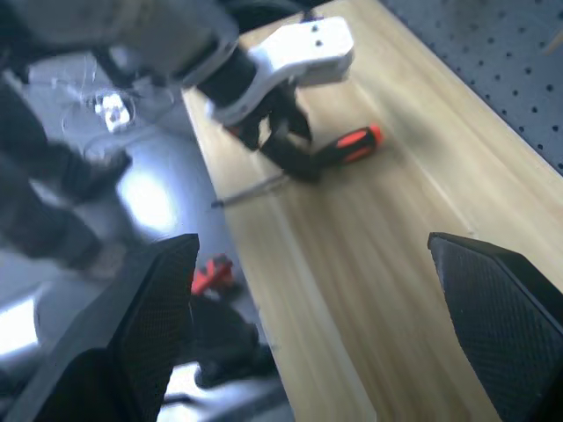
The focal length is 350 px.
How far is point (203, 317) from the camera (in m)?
0.390
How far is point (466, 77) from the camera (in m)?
0.370
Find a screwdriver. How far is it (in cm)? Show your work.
Position in the image: (358, 144)
Edge pixels: (315, 161), (382, 134)
Size in pixels = sqrt((382 - 315)^2 + (161 - 134)^2) = 72 px
True size: about 7.1 cm
Depth = focal length * true size / size in pixels = 350 * 7.1 / 72 = 34.5 cm
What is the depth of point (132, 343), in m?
0.064
